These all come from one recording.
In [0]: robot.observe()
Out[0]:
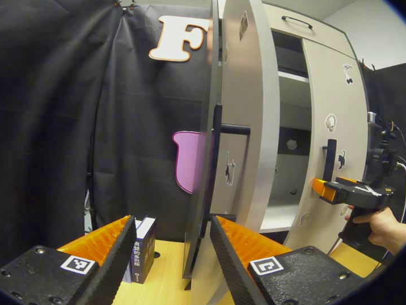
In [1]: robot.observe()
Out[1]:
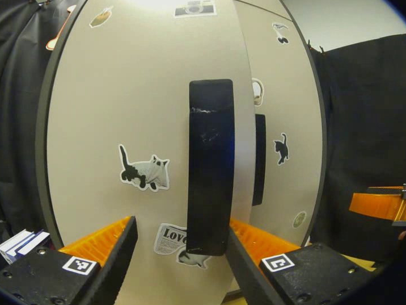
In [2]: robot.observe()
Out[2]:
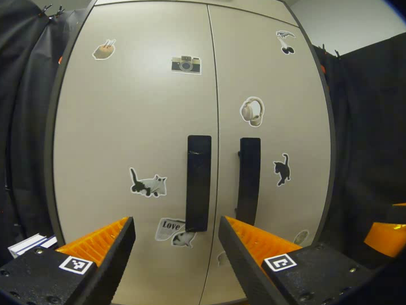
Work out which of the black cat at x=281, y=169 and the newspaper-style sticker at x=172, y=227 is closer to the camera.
the newspaper-style sticker

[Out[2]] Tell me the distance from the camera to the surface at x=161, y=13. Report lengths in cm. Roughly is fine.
approx. 25 centimeters

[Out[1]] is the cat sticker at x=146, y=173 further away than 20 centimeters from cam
no

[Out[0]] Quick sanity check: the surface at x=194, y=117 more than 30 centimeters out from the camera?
yes

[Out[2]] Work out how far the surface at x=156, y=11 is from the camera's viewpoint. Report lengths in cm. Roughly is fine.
approx. 24 centimeters

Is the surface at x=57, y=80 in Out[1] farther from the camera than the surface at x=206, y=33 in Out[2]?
no

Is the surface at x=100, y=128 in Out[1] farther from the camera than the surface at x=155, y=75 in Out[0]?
no

